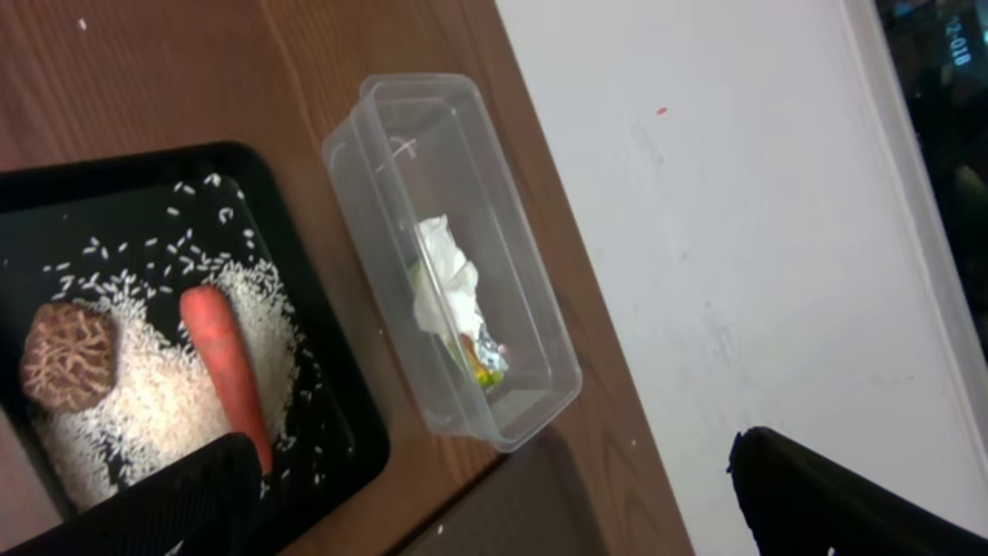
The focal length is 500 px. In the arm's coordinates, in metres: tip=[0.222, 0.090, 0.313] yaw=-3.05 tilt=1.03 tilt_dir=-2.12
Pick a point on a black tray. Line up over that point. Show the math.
Black tray: at (101, 200)
Going straight down, the gripper lands at: (132, 434)
Error right in the image ≈ -0.046 m
Error up in the image ≈ 0.148 m
Image right, in the arm's axes = (cos(yaw), sin(yaw)) = (cos(-3.05), sin(-3.05)) = (-0.996, -0.091)
Image up, in the arm's axes = (-sin(yaw), cos(yaw)) = (0.091, -0.996)
Move = error right · image right + error up · image up = -0.046 · (-0.996, -0.091) + 0.148 · (0.091, -0.996) = (0.059, -0.143) m
Goal = tip + move = (0.222, 0.090) + (0.059, -0.143) = (0.281, -0.053) m
Distance to move = √(0.059² + (-0.143)²) = 0.155 m
Lined up to begin with (within 0.02 m)? 0.155 ≥ 0.02, so no
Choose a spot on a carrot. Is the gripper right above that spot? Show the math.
Carrot: at (207, 314)
Going straight down, the gripper lands at: (132, 434)
Error right in the image ≈ 0.023 m
Error up in the image ≈ 0.078 m
Image right, in the arm's axes = (cos(yaw), sin(yaw)) = (cos(-3.05), sin(-3.05)) = (-0.996, -0.091)
Image up, in the arm's axes = (-sin(yaw), cos(yaw)) = (0.091, -0.996)
Move = error right · image right + error up · image up = 0.023 · (-0.996, -0.091) + 0.078 · (0.091, -0.996) = (-0.016, -0.080) m
Goal = tip + move = (0.222, 0.090) + (-0.016, -0.080) = (0.206, 0.010) m
Distance to move = √((-0.016)² + (-0.080)²) = 0.082 m
Lined up (within 0.02 m)? 0.082 ≥ 0.02, so no
